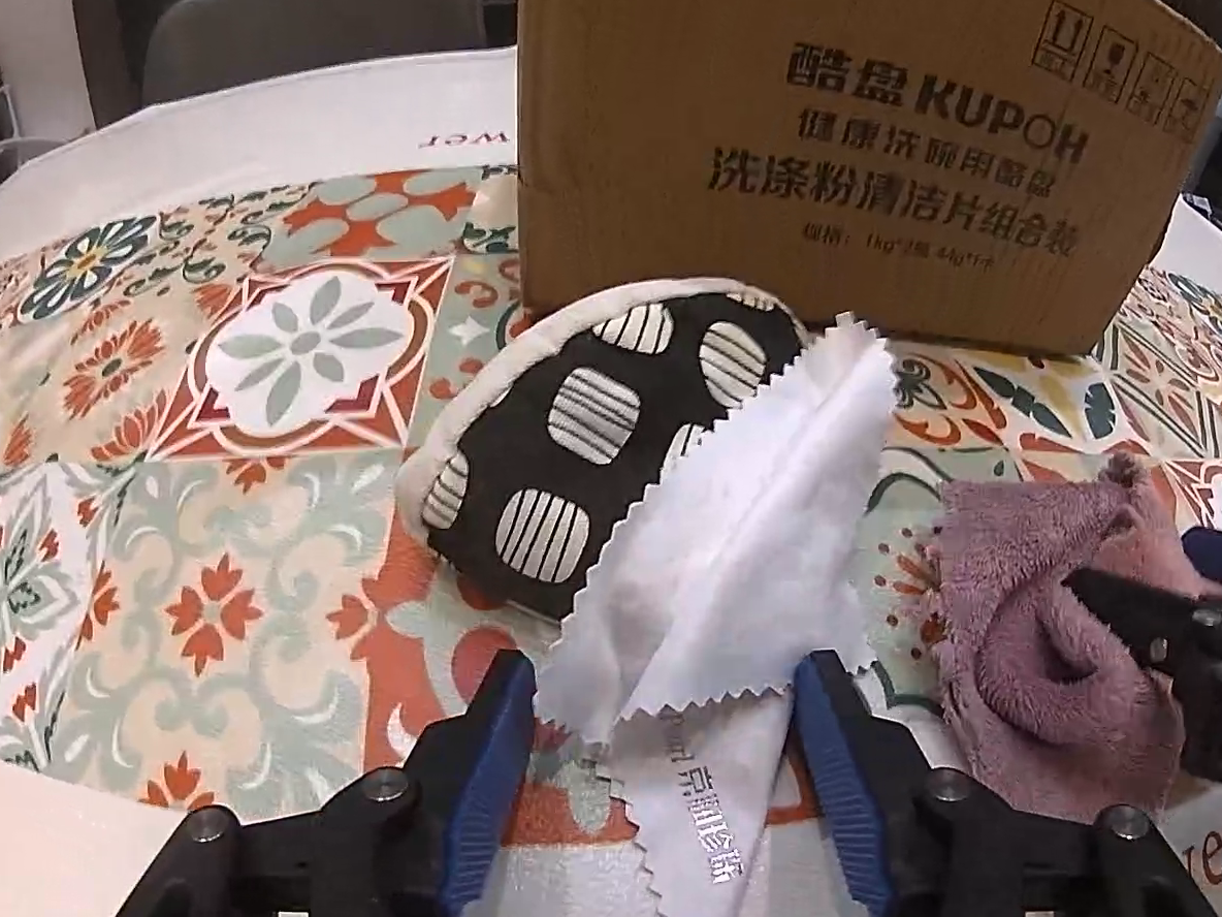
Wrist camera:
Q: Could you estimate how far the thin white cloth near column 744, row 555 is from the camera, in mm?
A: Roughly 117 mm.
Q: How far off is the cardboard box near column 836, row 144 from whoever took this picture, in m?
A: It's about 0.150 m away.
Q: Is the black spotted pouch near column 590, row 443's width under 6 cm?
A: yes
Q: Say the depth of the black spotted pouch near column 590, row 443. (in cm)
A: Approximately 11.4 cm.
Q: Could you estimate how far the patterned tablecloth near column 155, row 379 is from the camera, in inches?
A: It's about 6.5 in away.
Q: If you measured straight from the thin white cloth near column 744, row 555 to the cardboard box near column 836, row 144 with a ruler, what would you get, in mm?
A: Around 118 mm.
